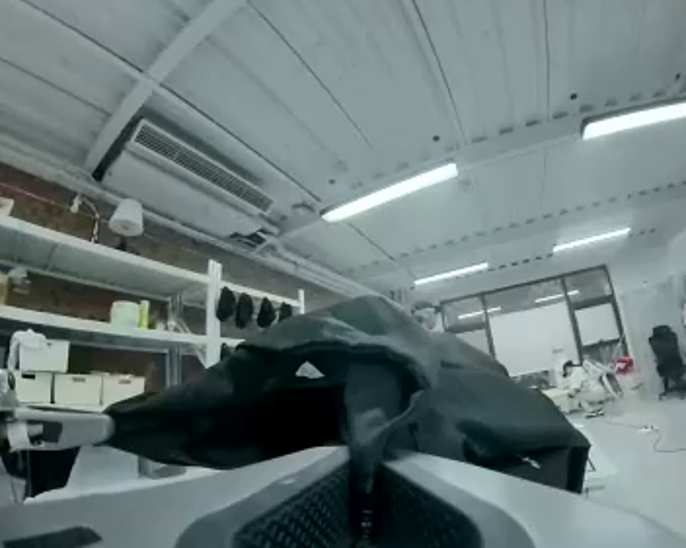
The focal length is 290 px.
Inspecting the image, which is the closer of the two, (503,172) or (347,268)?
(503,172)

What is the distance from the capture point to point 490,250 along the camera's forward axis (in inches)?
169.31

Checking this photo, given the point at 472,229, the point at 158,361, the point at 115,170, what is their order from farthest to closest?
the point at 472,229 → the point at 158,361 → the point at 115,170

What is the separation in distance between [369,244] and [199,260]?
7.569ft

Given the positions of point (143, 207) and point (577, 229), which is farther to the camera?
point (577, 229)

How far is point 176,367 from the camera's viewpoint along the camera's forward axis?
7.175ft

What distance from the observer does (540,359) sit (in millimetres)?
4788

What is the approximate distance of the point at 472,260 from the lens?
4571mm

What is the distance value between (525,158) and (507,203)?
87.7 centimetres

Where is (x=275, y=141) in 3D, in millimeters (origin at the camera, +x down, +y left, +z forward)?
(-1064, 544, 2275)

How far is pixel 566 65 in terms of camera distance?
5.034 ft

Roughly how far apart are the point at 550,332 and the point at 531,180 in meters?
3.514

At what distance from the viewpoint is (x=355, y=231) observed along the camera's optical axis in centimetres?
380.3

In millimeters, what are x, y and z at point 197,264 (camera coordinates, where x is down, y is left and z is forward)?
(-111, 1431, 2785)

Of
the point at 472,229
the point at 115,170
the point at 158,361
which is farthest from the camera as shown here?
the point at 472,229

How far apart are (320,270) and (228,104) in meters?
2.321

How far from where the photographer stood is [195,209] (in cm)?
245.7

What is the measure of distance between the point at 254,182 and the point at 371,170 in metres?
1.103

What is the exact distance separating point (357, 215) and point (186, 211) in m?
1.840

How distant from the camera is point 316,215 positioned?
311.8cm

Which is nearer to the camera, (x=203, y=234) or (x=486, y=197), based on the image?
(x=203, y=234)

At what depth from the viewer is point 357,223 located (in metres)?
3.634

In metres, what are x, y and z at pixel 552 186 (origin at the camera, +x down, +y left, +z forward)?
(-1.081, -2.420, 2.928)
